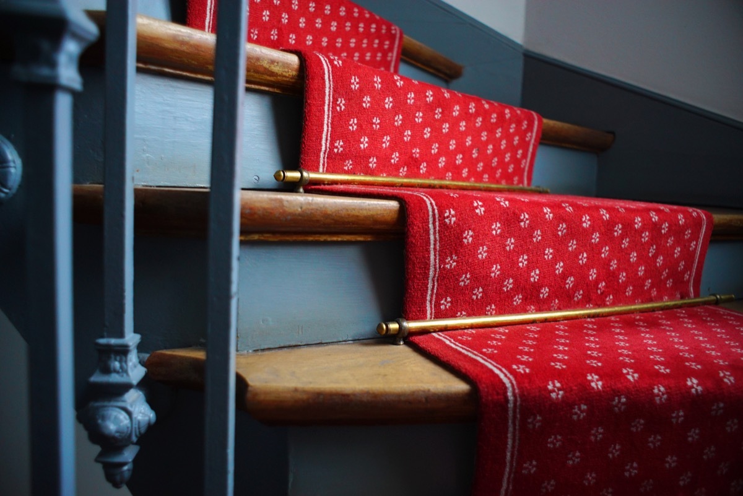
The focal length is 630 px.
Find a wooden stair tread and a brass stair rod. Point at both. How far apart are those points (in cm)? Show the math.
Wooden stair tread: pixel (286, 70), depth ≈ 114.7 cm
Brass stair rod: pixel (534, 319), depth ≈ 113.4 cm
Gap in the image plane ≈ 63.2 cm
Depth gap = 114.7 − 113.4 = 1.3 cm
Straight-line distance = √(gap in the image plane² + depth gap²) = √(63.2² + 1.3²) = 63.2 cm
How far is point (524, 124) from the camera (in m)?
1.60
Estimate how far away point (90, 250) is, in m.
0.99
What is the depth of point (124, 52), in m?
0.82
